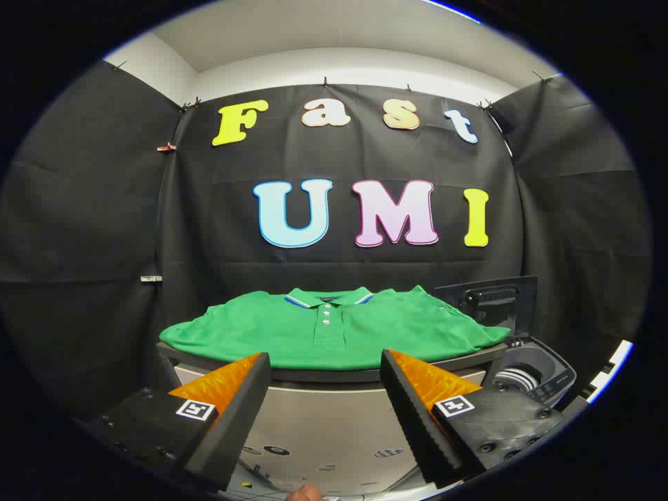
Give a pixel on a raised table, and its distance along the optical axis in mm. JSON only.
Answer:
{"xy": [327, 376], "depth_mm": 177}

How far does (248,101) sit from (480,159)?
1.219 m

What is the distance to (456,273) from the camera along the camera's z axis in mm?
885

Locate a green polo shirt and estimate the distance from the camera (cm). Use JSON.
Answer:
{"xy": [334, 330], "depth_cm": 24.6}

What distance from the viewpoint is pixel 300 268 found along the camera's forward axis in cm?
88.0

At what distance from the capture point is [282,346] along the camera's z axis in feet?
0.681

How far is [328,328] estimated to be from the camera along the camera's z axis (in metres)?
0.254

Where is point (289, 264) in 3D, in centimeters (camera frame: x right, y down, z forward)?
(-17.3, 6.4, 87.9)

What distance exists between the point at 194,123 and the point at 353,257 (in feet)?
3.716

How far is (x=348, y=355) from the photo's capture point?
191mm

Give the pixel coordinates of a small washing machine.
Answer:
[536, 376]

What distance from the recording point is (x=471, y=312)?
18.34 inches

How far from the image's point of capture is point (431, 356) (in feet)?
0.585

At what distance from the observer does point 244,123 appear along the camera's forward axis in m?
0.856

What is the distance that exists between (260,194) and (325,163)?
302 mm

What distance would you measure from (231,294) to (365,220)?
0.655 m

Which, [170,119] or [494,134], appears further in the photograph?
[494,134]

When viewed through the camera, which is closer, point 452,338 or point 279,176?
point 452,338

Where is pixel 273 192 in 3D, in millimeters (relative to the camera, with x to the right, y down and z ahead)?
(-240, -271, 870)

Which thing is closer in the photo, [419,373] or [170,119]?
[419,373]
